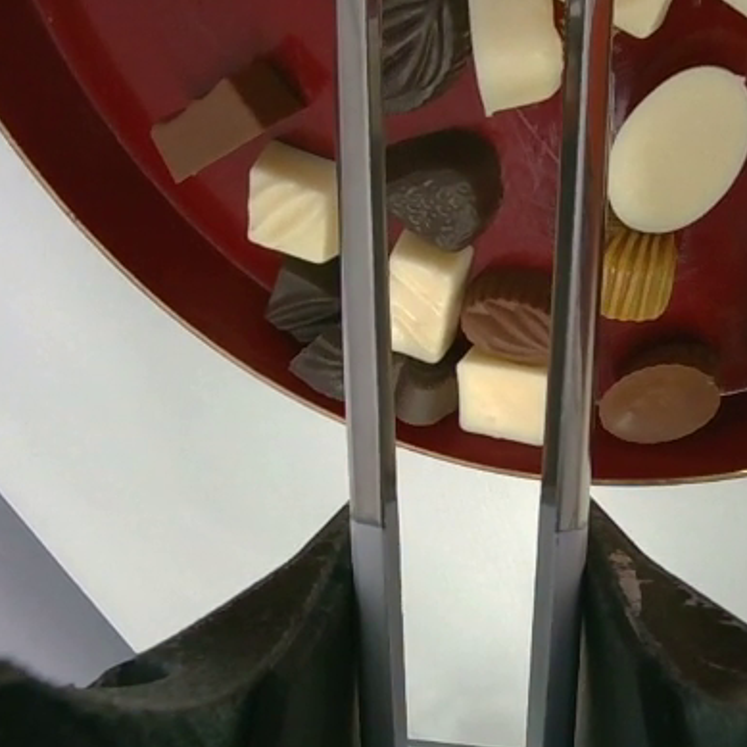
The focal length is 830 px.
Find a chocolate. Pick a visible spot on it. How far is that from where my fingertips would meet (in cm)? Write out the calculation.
Where the fingertips would meet: at (472, 499), depth ~ 14.9 cm
Chocolate: at (444, 185), depth ~ 20.3 cm
Forward = object depth - fingertip depth = 20.3 - 14.9 = 5.4 cm
Right of the fingertips ~ -0.8 cm
Down from the fingertips ~ -7.0 cm
Total distance = sqrt(forward**2 + right**2 + down**2) = sqrt(5.4**2 + (-0.8)**2 + (-7.0)**2) = 8.9 cm
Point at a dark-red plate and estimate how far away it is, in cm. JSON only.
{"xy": [89, 60], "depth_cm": 22.5}
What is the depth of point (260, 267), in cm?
25.7
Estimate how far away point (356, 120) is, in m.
0.10
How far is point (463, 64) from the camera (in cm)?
19.6
